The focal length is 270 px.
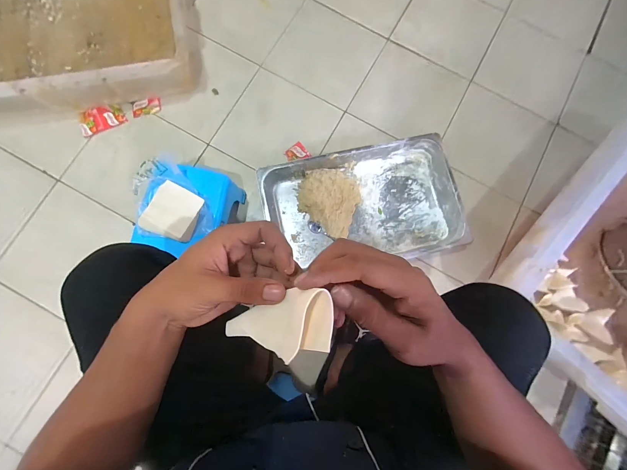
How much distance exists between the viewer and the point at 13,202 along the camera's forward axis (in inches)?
32.62

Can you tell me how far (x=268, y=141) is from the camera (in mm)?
850

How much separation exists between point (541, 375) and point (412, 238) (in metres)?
0.54

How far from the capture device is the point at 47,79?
2.266ft

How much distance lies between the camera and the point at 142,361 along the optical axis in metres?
0.26

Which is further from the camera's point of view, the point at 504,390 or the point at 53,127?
the point at 53,127

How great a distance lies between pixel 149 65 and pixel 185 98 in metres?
0.12

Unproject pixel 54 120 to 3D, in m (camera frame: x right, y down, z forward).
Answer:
(-0.762, -0.337, 0.800)

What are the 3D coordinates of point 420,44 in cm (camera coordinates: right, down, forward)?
(35.8, -63.6, 91.0)

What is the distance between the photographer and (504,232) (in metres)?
0.81

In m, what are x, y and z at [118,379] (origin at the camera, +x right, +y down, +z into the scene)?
(-0.187, 0.138, 0.261)

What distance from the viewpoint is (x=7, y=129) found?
81.7cm

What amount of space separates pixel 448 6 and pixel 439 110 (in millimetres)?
396

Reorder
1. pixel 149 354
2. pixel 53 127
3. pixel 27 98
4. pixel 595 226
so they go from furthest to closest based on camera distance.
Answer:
pixel 53 127 → pixel 27 98 → pixel 595 226 → pixel 149 354

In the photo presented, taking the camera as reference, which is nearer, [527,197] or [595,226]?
[595,226]

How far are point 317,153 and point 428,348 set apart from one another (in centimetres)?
70.8

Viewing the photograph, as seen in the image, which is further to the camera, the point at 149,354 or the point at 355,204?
the point at 355,204

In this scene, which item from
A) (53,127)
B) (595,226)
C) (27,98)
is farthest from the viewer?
(53,127)

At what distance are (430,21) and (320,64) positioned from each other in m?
0.41

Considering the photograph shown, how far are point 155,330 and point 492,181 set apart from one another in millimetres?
955

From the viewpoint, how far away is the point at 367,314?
0.19m

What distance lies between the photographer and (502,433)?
0.853ft

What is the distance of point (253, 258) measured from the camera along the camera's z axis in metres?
0.26
